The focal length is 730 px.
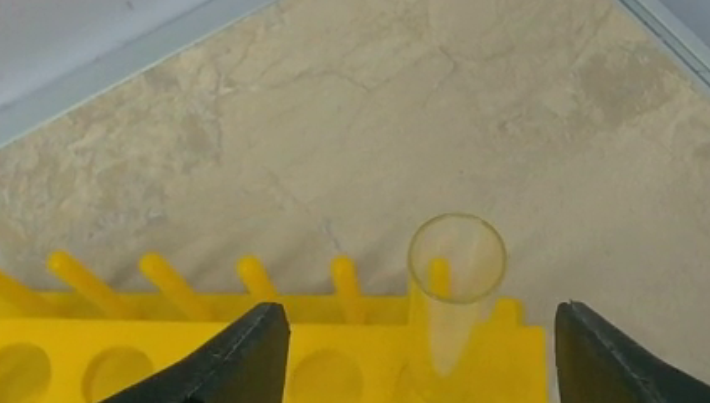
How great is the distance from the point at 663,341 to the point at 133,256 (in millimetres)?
242

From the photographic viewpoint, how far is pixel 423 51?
15.10 inches

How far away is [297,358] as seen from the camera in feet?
0.733

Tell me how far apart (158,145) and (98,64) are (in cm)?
6.3

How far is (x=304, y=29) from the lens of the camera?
39.6cm

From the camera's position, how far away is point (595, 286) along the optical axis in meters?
0.318

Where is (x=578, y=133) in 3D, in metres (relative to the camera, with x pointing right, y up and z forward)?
(0.111, 0.034, 0.354)

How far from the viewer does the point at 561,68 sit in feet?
1.222

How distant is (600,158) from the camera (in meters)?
0.347

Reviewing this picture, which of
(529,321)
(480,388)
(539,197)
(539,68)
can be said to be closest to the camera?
(480,388)

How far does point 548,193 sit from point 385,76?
0.340ft

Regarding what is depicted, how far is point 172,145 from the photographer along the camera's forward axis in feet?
1.213

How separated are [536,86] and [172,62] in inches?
7.41

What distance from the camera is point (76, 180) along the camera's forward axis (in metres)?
0.366

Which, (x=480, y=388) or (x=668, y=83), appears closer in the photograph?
(x=480, y=388)

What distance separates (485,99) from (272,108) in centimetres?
10.7

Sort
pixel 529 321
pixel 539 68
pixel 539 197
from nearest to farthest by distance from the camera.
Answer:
1. pixel 529 321
2. pixel 539 197
3. pixel 539 68

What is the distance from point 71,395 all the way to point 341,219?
152 mm

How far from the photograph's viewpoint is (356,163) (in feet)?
1.170

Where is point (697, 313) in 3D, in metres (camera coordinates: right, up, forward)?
(0.152, -0.049, 0.308)

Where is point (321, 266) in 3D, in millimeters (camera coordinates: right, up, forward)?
(-14, -30, 334)

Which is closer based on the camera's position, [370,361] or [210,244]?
[370,361]

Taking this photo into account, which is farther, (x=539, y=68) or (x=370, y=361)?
(x=539, y=68)
